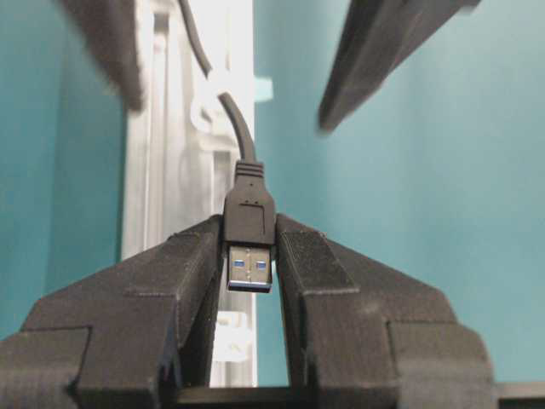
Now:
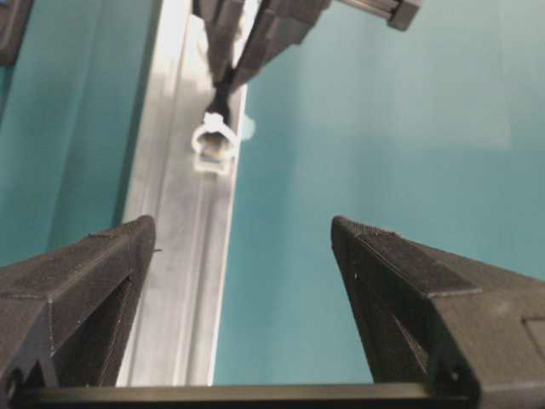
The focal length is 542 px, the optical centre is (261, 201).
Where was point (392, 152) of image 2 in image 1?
[467, 260]
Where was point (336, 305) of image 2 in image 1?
out of view
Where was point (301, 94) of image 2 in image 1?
[331, 199]
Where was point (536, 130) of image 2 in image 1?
out of view
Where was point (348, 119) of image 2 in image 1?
[401, 223]
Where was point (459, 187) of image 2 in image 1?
out of view
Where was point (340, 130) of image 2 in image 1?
[391, 242]
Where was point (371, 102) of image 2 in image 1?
[429, 192]
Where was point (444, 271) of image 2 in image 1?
on the gripper
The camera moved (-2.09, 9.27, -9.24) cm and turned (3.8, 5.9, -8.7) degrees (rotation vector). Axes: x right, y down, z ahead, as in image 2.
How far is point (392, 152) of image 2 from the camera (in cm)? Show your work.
In image 1: (467, 260)
Lens distortion: small
With the camera's turn undone = (467, 260) rotated by (-3.8, -5.9, 8.7) degrees = (394, 320)
Parallax in y = 320 − 152 = 168 px
Pixels from centre = 320 − 201 = 119 px
Depth = (focal length × move down − pixels from centre × move ahead) ÷ parallax = (542 × 9.27 − 119 × (-9.24)) ÷ 168 = (5024.34 − (-1099.56)) ÷ 168 = 6123.9 ÷ 168 = 36.5 cm
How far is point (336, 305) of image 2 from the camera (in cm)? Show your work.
In image 1: out of view, so can't triangulate
Depth ≈ 32.5 cm
